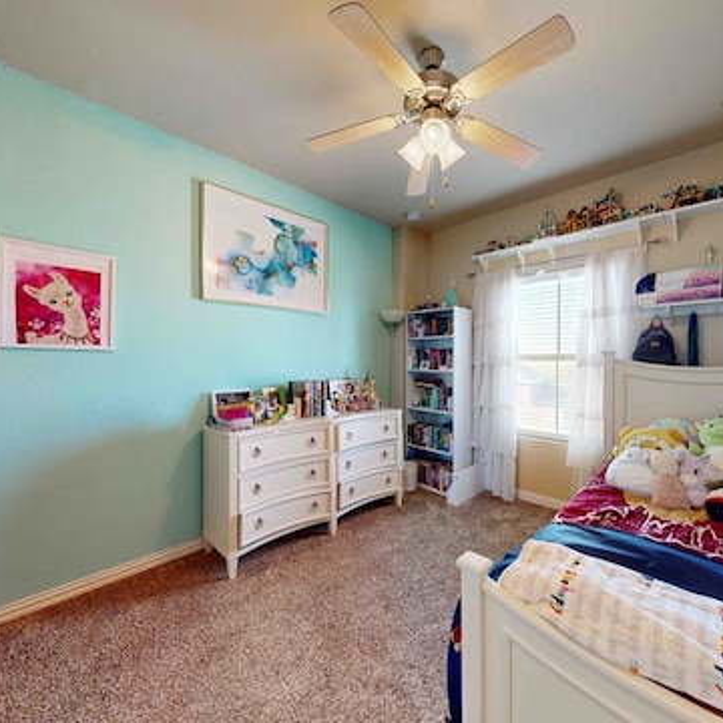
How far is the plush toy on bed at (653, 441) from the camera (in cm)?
199.9
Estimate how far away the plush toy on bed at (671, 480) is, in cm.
162.5
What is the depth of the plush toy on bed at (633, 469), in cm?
177.9
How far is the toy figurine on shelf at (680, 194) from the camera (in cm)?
243.7
